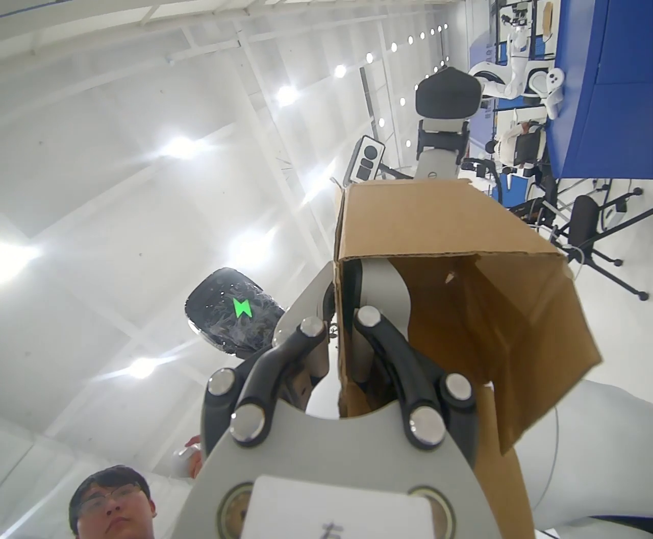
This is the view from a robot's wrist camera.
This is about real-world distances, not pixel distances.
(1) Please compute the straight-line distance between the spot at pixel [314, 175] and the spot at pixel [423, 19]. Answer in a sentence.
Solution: The estimated distance from the spot at pixel [423, 19] to the spot at pixel [314, 175] is 5.25 m.
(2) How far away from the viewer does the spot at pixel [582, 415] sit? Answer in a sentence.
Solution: The depth at the spot at pixel [582, 415] is 0.31 m.
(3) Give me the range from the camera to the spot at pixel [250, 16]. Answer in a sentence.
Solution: The camera sees the spot at pixel [250, 16] at a depth of 3.34 m.
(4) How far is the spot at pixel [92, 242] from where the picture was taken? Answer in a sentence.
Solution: The depth at the spot at pixel [92, 242] is 2.51 m.
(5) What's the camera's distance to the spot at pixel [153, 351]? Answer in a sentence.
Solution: Measured from the camera, the spot at pixel [153, 351] is 3.02 m away.
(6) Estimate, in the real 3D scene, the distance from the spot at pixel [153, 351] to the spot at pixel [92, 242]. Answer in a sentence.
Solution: The Euclidean distance from the spot at pixel [153, 351] to the spot at pixel [92, 242] measures 1.54 m.
